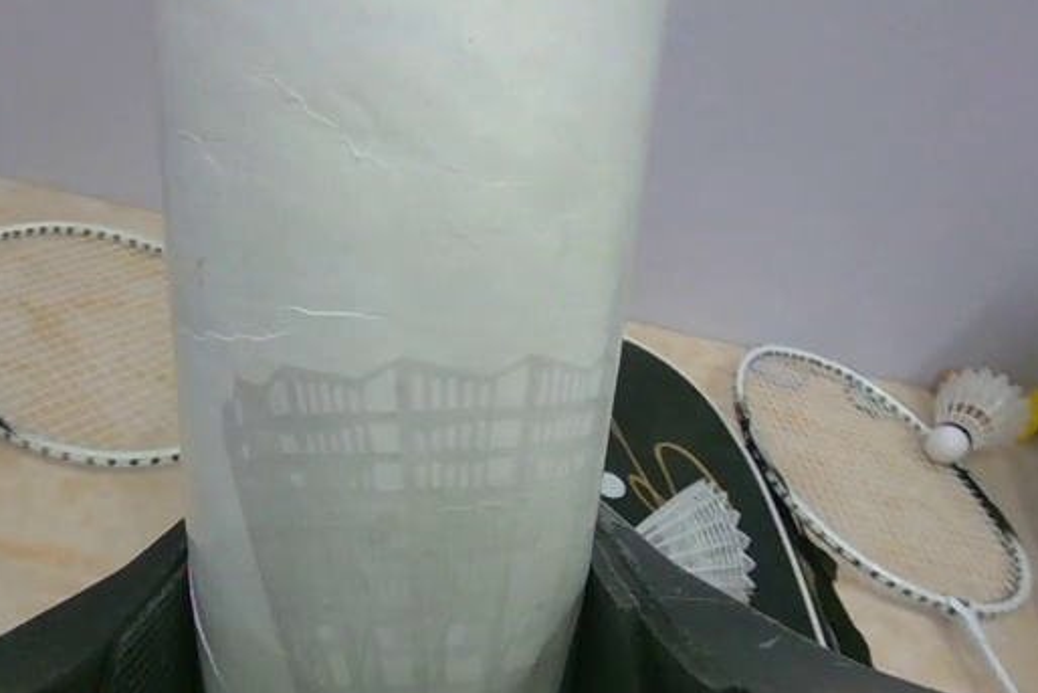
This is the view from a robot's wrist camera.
How wide should I open the fingers to get around the white shuttlecock located at (978, 421)?
From the image, the width of the white shuttlecock located at (978, 421) is estimated at 6.6 centimeters.
Which is more close to camera, the white shuttlecock located at (978, 421) or the white tube?
Checking the white shuttlecock located at (978, 421) against the white tube, the one with less depth is the white tube.
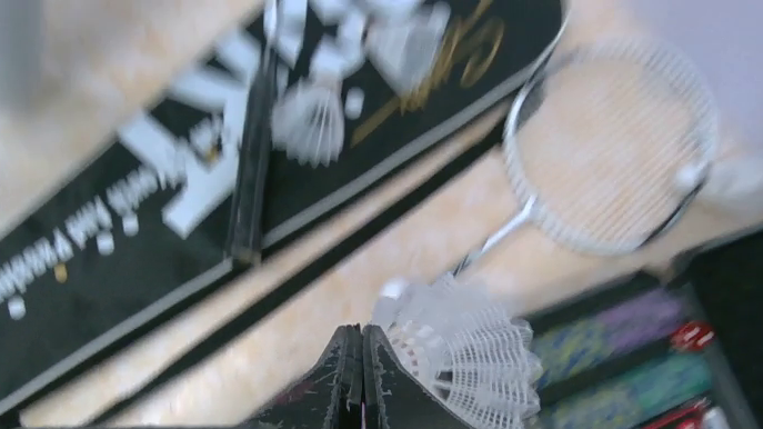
Which is more close to camera, the white shuttlecock located at (307, 125) or the racket handle located at (244, 247)?
Checking the white shuttlecock located at (307, 125) against the racket handle located at (244, 247), the one with less depth is the racket handle.
